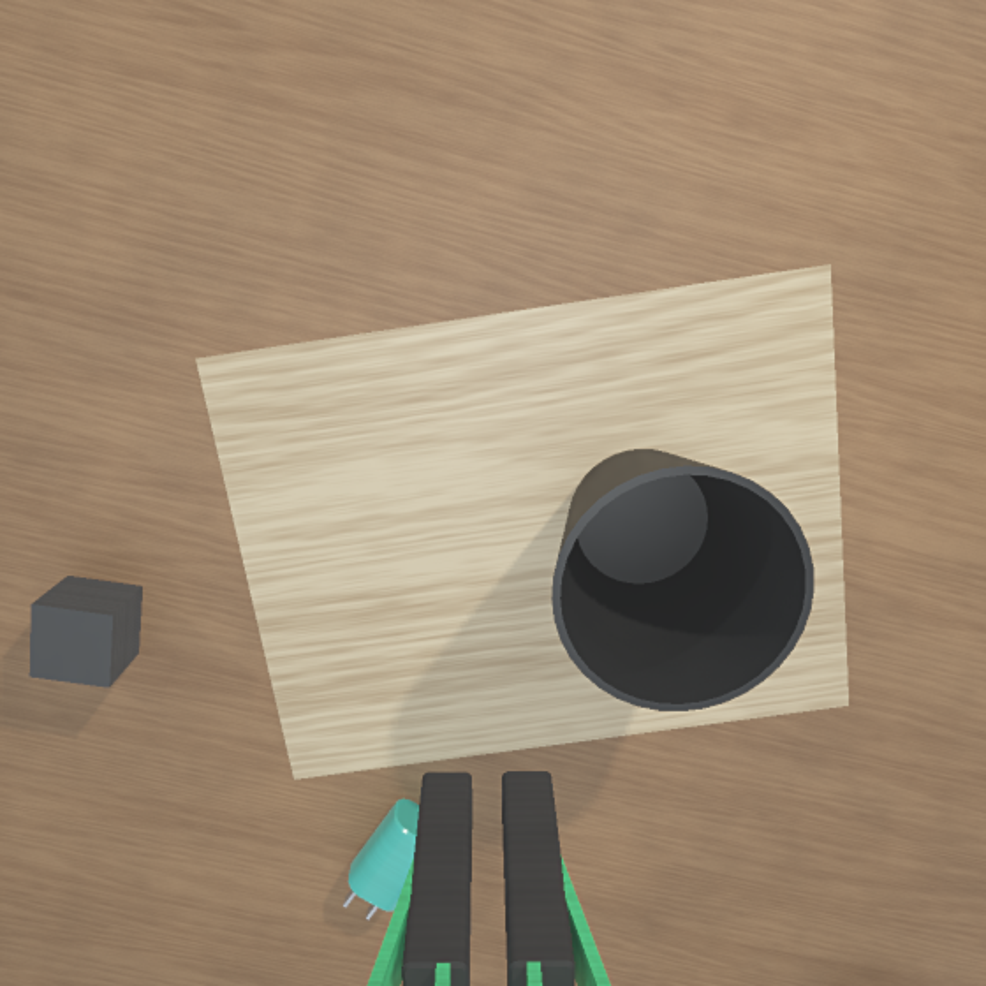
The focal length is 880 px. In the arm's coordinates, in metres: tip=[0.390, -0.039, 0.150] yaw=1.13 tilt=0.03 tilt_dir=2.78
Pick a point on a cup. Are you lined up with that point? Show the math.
Cup: pixel (678, 581)
Where the gripper would land: (485, 466)
Gap right in the image ≈ 0.083 m
Gap up in the image ≈ -0.050 m
Image right, in the arm's axes = (cos(yaw), sin(yaw)) = (cos(1.13), sin(1.13)) = (0.427, 0.904)
Image up, in the arm's axes = (-sin(yaw), cos(yaw)) = (-0.904, 0.427)
Move = gap right * image right + gap up * image up = 0.083 * (0.427, 0.904) + (-0.050) * (-0.904, 0.427) = (0.081, 0.054) m
New position = tip + move = (0.390, -0.039) + (0.081, 0.054) = (0.471, 0.015) m
Distance to move = sqrt(0.081^2 + 0.054^2) = 0.097 m
Lined up (within 0.02 m)? 0.097 >= 0.02, so no
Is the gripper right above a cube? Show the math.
Cube: pixel (85, 631)
Where the gripper would land: (485, 466)
Gap right in the image ≈ -0.166 m
Gap up in the image ≈ -0.062 m
Image right, in the arm's axes = (cos(yaw), sin(yaw)) = (cos(1.13), sin(1.13)) = (0.427, 0.904)
Image up, in the arm's axes = (-sin(yaw), cos(yaw)) = (-0.904, 0.427)
Move = gap right * image right + gap up * image up = -0.166 * (0.427, 0.904) + (-0.062) * (-0.904, 0.427) = (-0.015, -0.177) m
New position = tip + move = (0.390, -0.039) + (-0.015, -0.177) = (0.375, -0.216) m
Distance to move = sqrt((-0.015)^2 + (-0.177)^2) = 0.178 m
Lined up (within 0.02 m)? 0.178 >= 0.02, so no
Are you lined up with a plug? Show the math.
Plug: pixel (386, 860)
Where the gripper would land: (485, 466)
Gap right in the image ≈ -0.046 m
Gap up in the image ≈ -0.180 m
Image right, in the arm's axes = (cos(yaw), sin(yaw)) = (cos(1.13), sin(1.13)) = (0.427, 0.904)
Image up, in the arm's axes = (-sin(yaw), cos(yaw)) = (-0.904, 0.427)
Move = gap right * image right + gap up * image up = -0.046 * (0.427, 0.904) + (-0.180) * (-0.904, 0.427) = (0.143, -0.118) m
New position = tip + move = (0.390, -0.039) + (0.143, -0.118) = (0.533, -0.157) m
Distance to move = sqrt(0.143^2 + (-0.118)^2) = 0.185 m
Lined up (within 0.02 m)? 0.185 >= 0.02, so no
